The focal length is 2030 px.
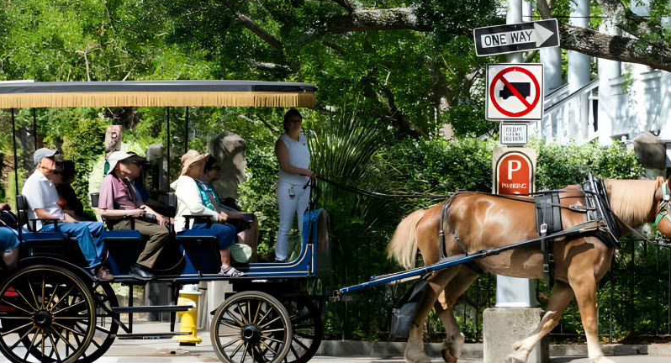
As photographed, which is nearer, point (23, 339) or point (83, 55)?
point (23, 339)

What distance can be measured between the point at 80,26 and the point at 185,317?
2546cm

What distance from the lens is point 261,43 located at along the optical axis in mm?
36304

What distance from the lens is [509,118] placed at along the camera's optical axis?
22017 mm

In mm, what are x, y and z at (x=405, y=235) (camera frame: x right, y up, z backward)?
(730, -564, -21163)

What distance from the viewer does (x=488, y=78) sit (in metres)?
22.2

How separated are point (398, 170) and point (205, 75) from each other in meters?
17.4

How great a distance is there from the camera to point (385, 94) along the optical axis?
128 feet

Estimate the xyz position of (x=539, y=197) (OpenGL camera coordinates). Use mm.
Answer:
(1963, -150, -19595)

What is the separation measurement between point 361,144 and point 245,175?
338cm

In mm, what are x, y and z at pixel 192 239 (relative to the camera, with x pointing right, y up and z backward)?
(-1365, -548, -19349)

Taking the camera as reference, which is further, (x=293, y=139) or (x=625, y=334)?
(x=625, y=334)

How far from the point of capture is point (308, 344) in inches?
962

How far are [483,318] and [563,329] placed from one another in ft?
8.66

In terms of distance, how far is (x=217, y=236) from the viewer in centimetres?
1941

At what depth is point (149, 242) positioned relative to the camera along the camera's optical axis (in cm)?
1938

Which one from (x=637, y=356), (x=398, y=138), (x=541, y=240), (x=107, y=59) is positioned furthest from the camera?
(x=107, y=59)

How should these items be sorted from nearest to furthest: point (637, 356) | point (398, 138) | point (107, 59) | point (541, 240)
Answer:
point (541, 240)
point (637, 356)
point (398, 138)
point (107, 59)

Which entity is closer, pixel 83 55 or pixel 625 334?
pixel 625 334

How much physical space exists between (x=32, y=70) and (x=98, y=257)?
28.4 meters

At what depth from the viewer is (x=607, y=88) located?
4693cm

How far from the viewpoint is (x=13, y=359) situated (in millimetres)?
19178

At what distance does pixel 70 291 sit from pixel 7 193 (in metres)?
22.4
